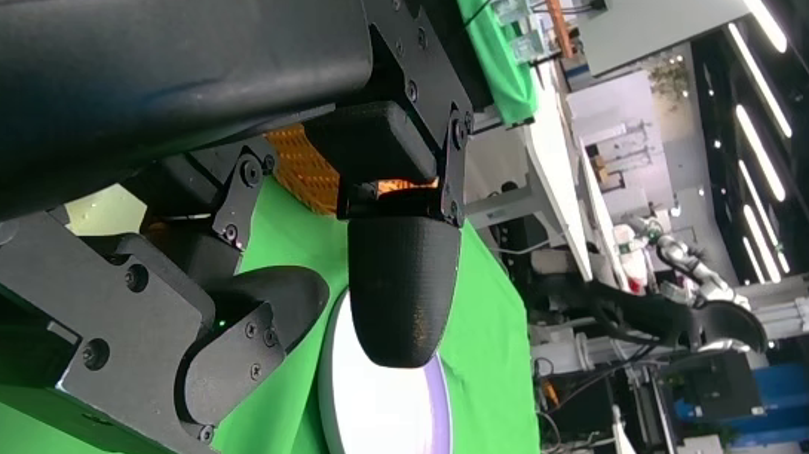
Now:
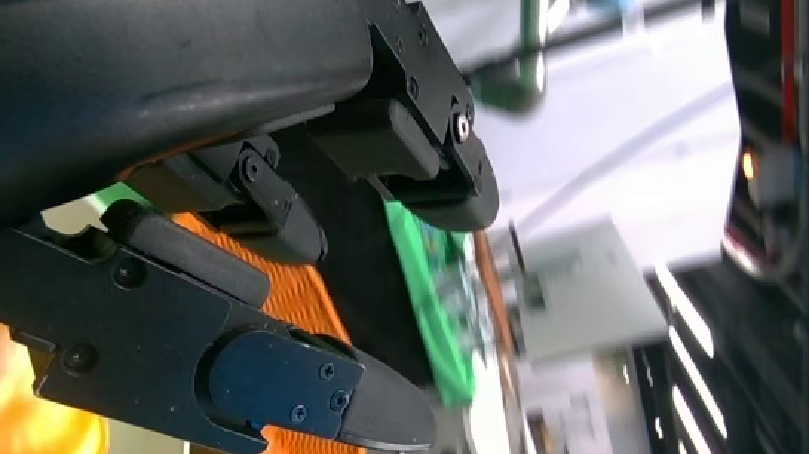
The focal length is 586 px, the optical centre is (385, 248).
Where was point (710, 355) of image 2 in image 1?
[782, 51]
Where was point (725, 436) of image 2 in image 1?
[789, 141]
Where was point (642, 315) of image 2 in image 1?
[719, 0]
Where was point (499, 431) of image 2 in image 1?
[560, 150]
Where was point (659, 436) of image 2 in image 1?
[719, 151]
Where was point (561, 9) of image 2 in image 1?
out of view
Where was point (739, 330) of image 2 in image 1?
out of view
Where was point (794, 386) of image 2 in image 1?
out of view
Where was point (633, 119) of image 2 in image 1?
out of view
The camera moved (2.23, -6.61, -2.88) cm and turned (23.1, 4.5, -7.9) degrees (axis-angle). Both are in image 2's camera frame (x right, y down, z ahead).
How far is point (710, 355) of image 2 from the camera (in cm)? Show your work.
Match in image 1: (782, 51)
Lens distortion: small
Without the rotation = (782, 51) rotated by (-23.1, -4.5, 7.9) degrees = (712, 346)
Shift in y = 346 - 355 = -9 px, too small to triangulate
Estimated depth ≈ 499.3 cm
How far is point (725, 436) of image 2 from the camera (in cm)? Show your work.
Match in image 1: (789, 141)
Lens distortion: small
Without the rotation = (789, 141) rotated by (-23.1, -4.5, 7.9) degrees = (728, 432)
Shift in y = 432 - 436 = -4 px, too small to triangulate
Estimated depth ≈ 500.3 cm
